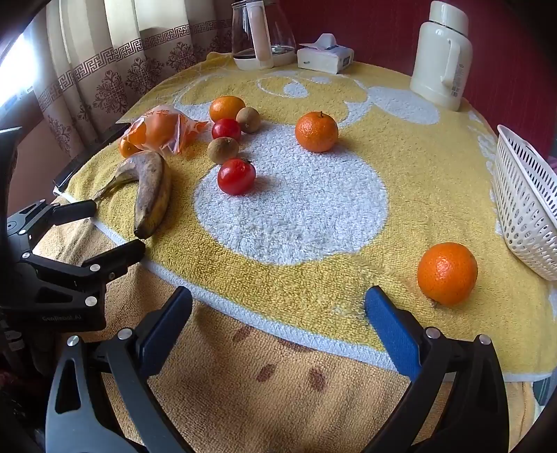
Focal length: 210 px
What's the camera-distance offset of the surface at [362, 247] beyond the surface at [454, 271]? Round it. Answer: 4 cm
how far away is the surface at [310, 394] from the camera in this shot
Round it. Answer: 8 cm
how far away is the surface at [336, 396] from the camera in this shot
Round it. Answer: 8 cm
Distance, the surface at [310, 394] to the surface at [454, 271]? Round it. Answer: 9 cm
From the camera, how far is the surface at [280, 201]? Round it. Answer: 15 cm
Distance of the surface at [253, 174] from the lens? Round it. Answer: 15 cm
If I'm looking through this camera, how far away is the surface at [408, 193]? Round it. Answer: 15 cm
